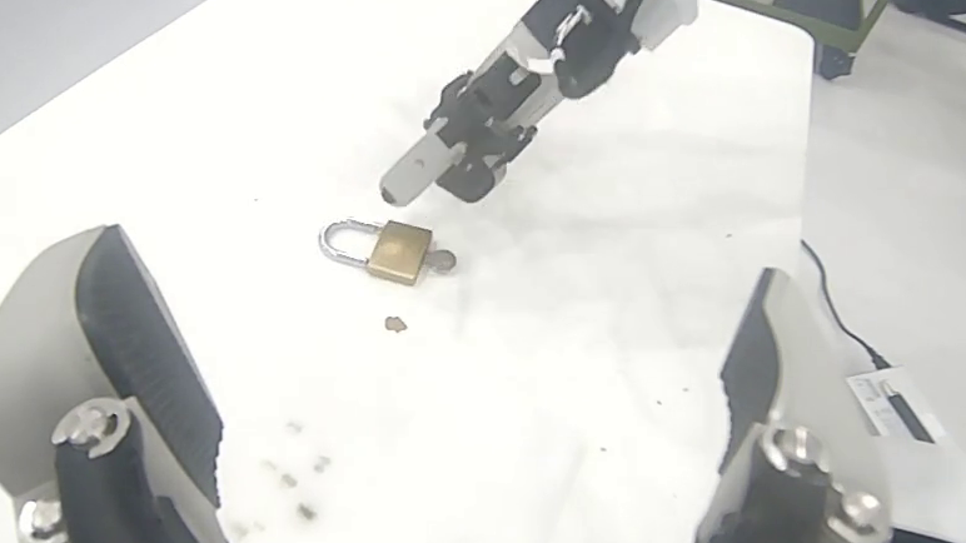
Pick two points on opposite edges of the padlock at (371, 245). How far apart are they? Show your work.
Actual span ≈ 9.6 cm
Opposite edges: (321, 233), (454, 266)
Apparent span = √((454 - 321)² + (266 - 233)²) = 137 px
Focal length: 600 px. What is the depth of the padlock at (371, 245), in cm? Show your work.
Depth = focal length × actual span / apparent span = 600 × 9.6 / 137 = 42.0 cm
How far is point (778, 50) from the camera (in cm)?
64.4
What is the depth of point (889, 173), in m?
1.54
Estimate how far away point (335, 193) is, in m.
0.44
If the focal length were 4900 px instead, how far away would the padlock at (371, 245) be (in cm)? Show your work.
Depth = focal length × actual span / apparent span = 4900 × 9.6 / 137 = 343.4 cm
